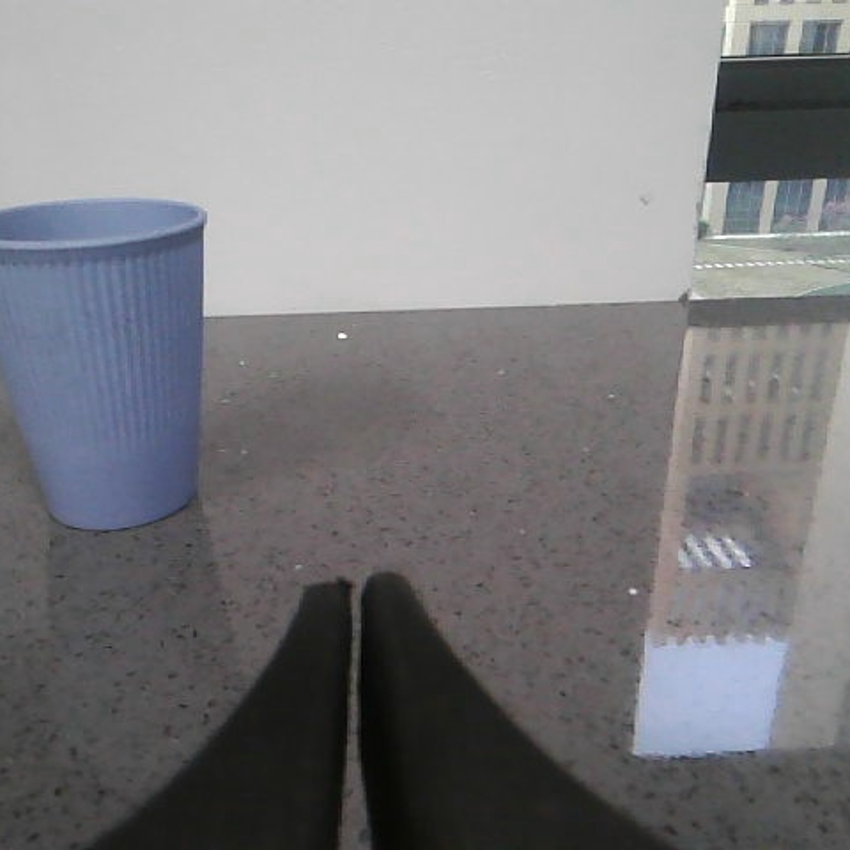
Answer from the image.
fingertips to the light blue ribbed cup at <87, 284> - left by 8 cm, up by 1 cm and forward by 17 cm
